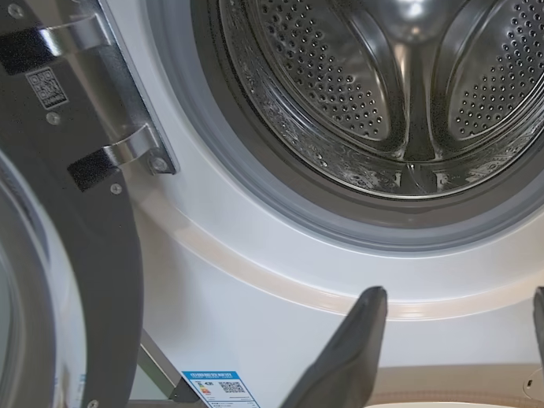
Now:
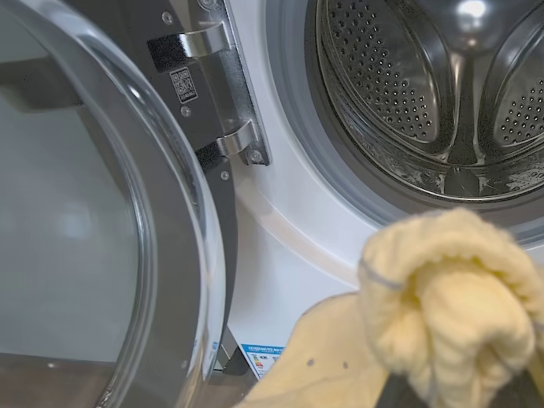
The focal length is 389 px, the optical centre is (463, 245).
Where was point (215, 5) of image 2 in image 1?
out of view
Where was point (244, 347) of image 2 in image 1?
[186, 375]
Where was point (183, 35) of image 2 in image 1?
[43, 30]
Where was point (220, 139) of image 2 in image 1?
[108, 147]
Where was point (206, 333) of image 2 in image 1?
[75, 376]
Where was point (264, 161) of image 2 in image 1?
[171, 170]
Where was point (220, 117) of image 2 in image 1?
[106, 122]
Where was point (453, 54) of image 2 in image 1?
[397, 45]
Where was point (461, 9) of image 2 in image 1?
out of view
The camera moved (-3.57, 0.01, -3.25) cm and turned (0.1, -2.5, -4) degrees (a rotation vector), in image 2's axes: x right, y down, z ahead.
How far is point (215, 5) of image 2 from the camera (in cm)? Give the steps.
Match in image 1: out of view, so can't triangulate
Depth: about 26.3 cm
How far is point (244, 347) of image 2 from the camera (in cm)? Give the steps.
Match in image 1: (186, 375)
Lens distortion: too large to triangulate
Depth: about 51.3 cm
